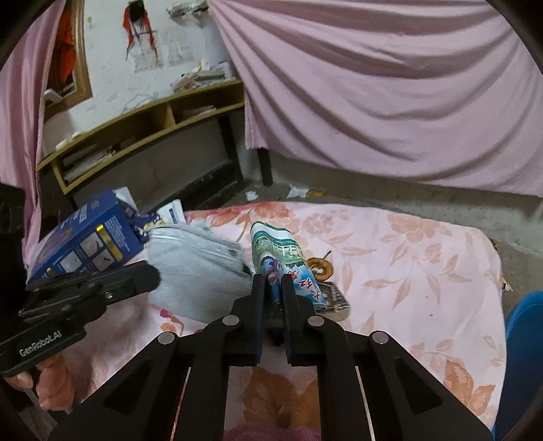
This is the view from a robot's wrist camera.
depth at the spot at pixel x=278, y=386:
101 millimeters
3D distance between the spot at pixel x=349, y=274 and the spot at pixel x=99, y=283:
192 millimeters
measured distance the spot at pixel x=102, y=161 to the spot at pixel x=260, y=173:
1001 millimeters
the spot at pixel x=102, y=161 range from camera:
529 millimeters
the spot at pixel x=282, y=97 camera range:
828 millimeters
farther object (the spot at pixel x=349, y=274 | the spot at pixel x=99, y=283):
The spot at pixel x=349, y=274
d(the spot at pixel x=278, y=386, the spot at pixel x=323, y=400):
78 millimeters
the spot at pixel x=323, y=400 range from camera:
42 millimeters
